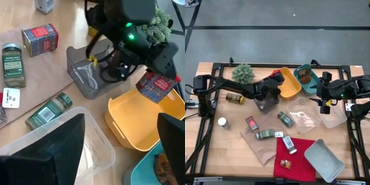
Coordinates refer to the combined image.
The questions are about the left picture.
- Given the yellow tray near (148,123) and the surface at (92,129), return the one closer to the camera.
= surface at (92,129)
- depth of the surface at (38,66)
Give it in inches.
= 18.2
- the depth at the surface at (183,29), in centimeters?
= 222.9
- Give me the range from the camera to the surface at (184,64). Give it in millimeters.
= 1913
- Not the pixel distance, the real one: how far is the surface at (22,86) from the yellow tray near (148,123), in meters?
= 0.350
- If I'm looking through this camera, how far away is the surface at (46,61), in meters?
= 0.475
